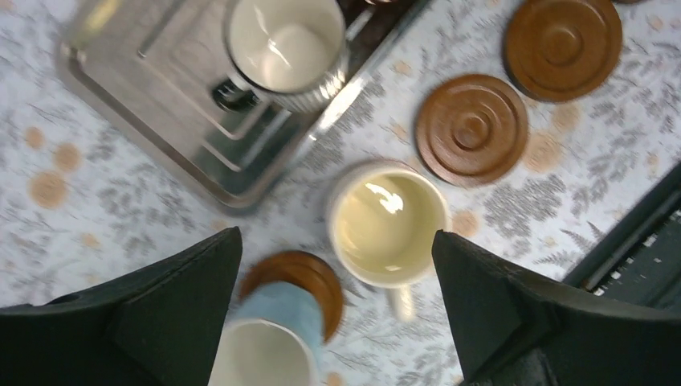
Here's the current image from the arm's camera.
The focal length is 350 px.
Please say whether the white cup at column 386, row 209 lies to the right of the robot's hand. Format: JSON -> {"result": true}
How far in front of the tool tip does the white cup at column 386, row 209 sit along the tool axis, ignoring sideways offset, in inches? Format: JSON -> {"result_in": 5.2}
